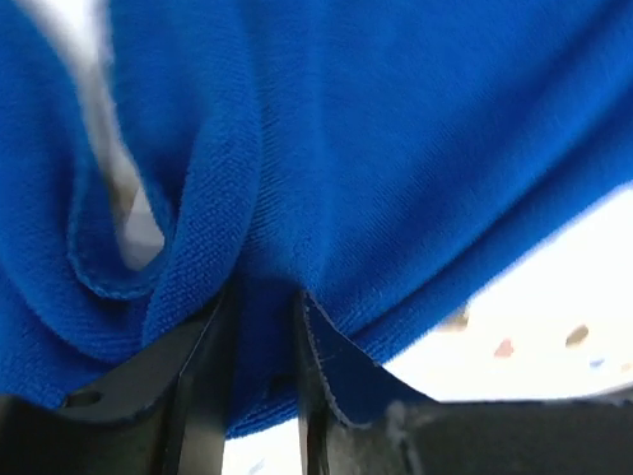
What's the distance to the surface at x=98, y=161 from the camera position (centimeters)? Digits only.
12.0

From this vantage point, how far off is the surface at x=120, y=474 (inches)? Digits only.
2.1

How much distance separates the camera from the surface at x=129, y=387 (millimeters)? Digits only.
76

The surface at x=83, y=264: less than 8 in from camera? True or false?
True

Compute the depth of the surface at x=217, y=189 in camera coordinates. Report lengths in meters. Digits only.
0.122

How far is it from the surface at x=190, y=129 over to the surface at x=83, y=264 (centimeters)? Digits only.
4.3

